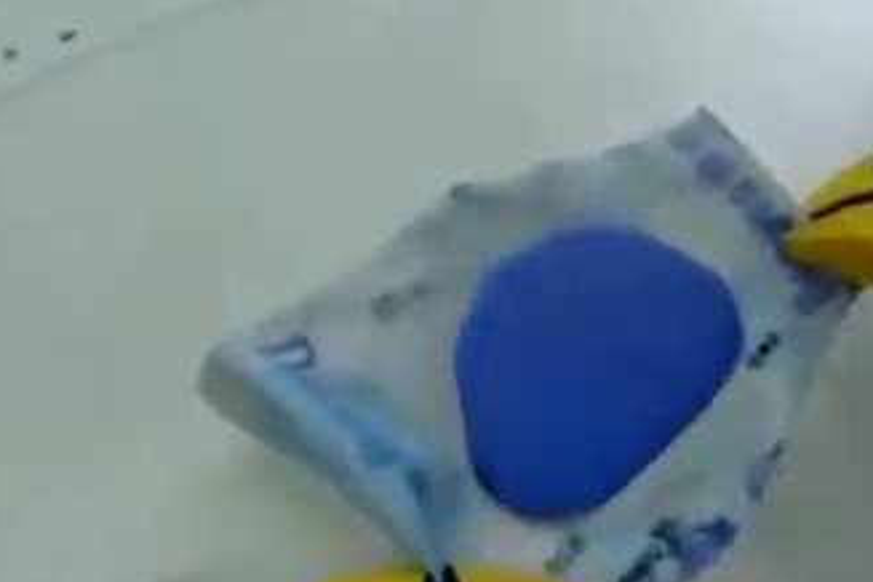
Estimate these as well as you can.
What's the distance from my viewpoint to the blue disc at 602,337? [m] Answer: Around 0.162 meters.
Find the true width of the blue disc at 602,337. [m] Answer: I'd put it at 0.074 meters.
